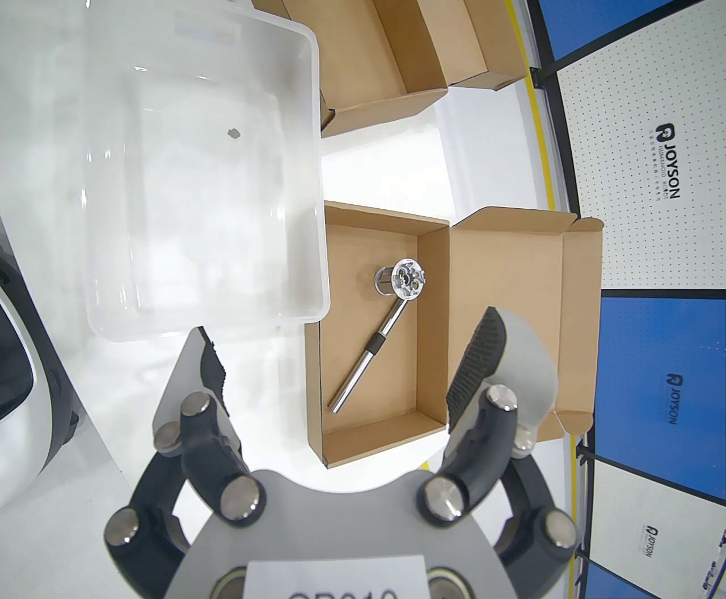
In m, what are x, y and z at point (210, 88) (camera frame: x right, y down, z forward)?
(-0.166, -0.244, 0.302)

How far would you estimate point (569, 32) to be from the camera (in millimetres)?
1304

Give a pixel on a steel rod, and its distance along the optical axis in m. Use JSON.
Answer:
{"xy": [364, 363], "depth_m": 0.404}

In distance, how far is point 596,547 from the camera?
2256mm

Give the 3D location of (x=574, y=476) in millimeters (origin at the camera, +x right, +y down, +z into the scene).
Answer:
(2089, 1685, 2369)

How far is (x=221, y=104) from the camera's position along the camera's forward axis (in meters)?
0.308

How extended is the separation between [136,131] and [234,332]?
0.243 m

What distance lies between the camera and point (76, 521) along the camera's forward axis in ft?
2.649

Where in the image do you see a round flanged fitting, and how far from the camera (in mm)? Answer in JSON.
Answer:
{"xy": [406, 277], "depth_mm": 384}

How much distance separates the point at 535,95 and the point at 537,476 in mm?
2368

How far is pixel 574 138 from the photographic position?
5.036ft

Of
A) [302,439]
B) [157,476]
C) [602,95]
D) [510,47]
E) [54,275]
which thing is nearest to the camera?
[157,476]

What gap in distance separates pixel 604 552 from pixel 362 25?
4061mm

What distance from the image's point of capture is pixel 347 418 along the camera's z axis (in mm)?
408

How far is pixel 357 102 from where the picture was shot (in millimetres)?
393

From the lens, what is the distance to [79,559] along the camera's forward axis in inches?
31.72

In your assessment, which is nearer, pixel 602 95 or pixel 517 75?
pixel 517 75

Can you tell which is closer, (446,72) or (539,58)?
(446,72)

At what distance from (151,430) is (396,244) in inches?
15.62
